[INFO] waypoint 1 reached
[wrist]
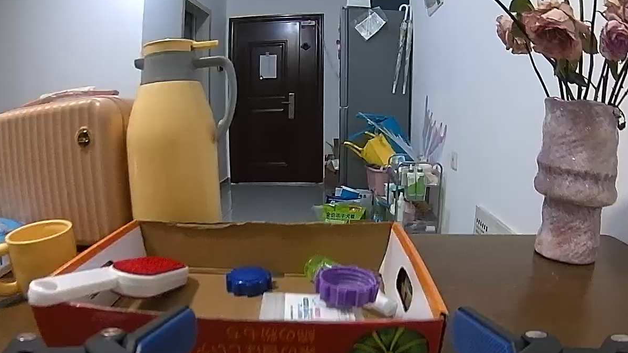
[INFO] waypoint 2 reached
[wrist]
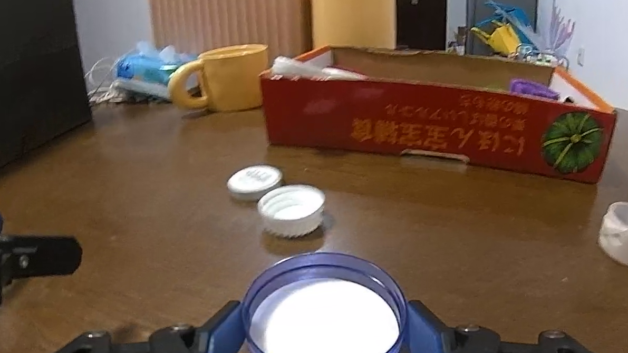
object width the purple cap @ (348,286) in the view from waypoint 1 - 5.3 cm
